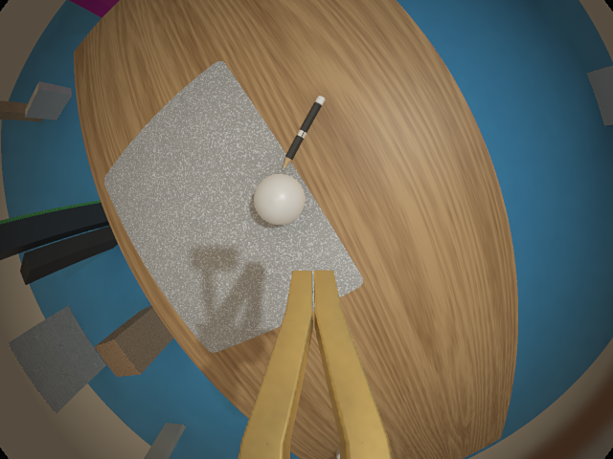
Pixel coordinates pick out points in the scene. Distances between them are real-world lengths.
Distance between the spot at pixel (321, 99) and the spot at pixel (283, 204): 13.5 centimetres
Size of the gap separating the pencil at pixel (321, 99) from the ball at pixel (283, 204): 1.2 centimetres
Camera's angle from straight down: 13 degrees
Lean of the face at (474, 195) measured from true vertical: 90 degrees
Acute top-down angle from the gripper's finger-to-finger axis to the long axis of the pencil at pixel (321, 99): 61 degrees
